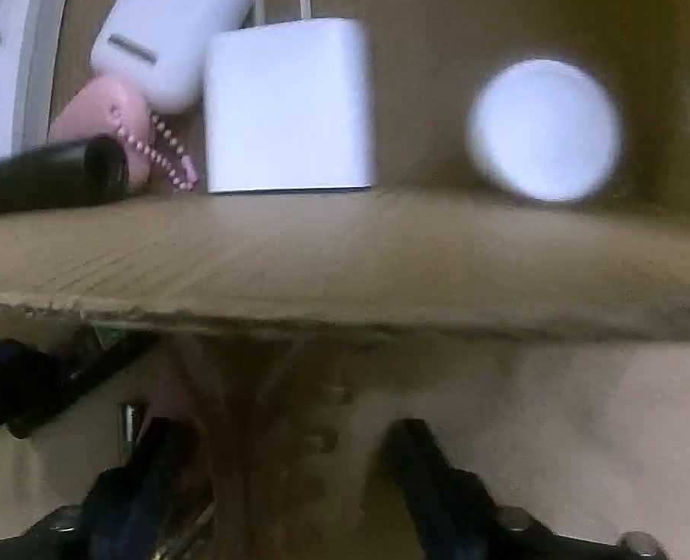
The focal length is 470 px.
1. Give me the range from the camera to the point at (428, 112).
About 0.115 m.
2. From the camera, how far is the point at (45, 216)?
Around 0.102 m.
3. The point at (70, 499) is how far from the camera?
Looks like 0.131 m.
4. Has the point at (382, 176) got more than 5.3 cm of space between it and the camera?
yes
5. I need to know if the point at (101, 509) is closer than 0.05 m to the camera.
no
